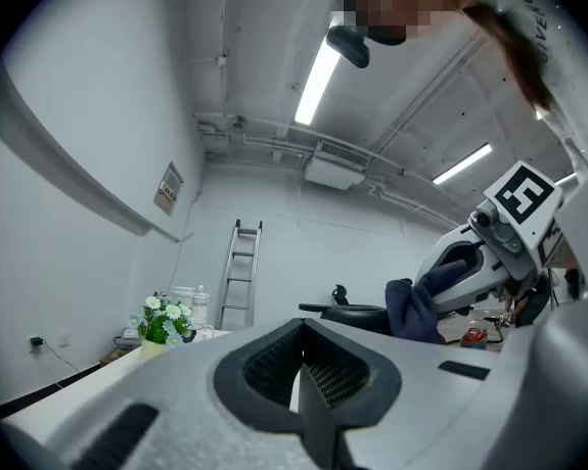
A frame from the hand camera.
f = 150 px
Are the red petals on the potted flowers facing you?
The petals are white, not red.
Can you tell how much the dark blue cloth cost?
No, I can't tell its price from what I see.
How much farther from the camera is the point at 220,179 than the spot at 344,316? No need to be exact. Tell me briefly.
Roughly 240 cm farther from the camera.
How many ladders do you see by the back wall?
Just one.
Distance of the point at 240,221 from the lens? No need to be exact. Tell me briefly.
240 cm or so.
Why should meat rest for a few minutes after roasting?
Resting lets the juices settle back through the meat, so less runs out when it's carved.
